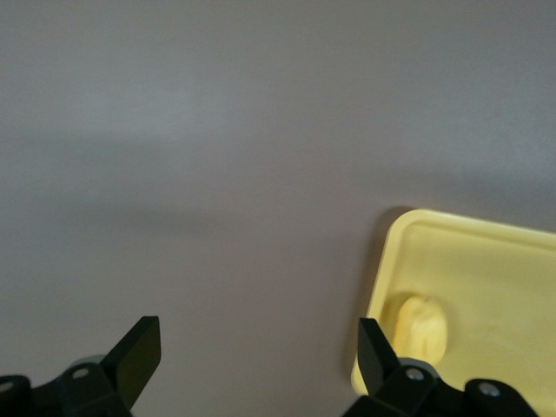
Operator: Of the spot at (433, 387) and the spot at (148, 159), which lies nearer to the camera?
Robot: spot at (433, 387)
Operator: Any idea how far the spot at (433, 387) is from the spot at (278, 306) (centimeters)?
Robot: 38.1
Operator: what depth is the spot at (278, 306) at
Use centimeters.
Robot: 46.9
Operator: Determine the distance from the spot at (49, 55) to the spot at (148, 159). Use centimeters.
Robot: 18.5
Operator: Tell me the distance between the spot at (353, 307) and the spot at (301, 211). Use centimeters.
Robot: 15.0
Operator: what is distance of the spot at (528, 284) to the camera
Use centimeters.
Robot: 42.4
